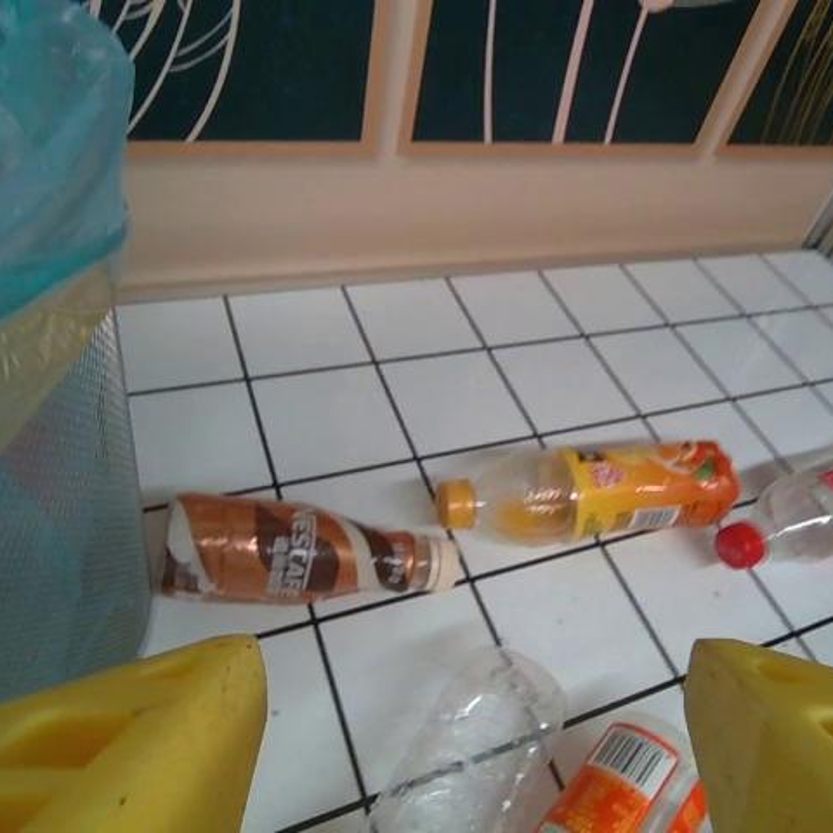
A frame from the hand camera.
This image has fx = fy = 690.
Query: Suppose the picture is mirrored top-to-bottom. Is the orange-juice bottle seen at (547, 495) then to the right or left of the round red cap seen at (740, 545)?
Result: Left
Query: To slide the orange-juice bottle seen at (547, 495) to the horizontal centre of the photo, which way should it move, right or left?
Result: Left
